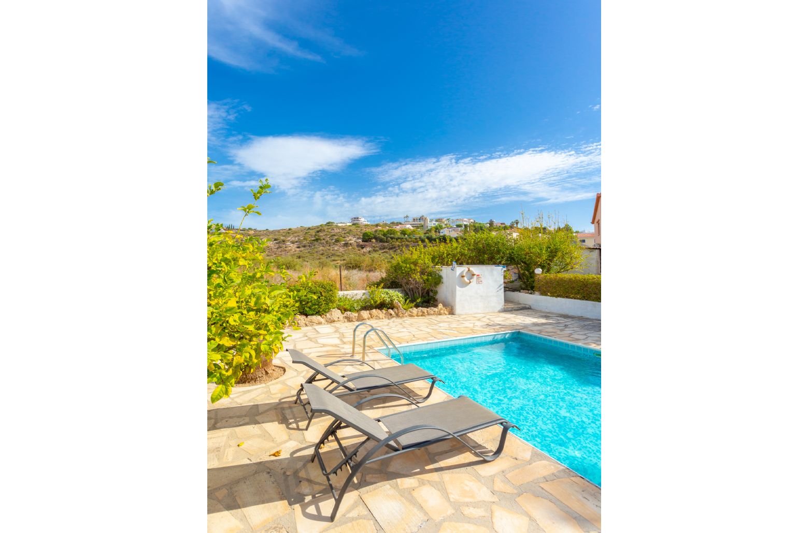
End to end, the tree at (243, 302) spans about 2.20 meters.
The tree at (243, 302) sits 4.59 meters from the camera.
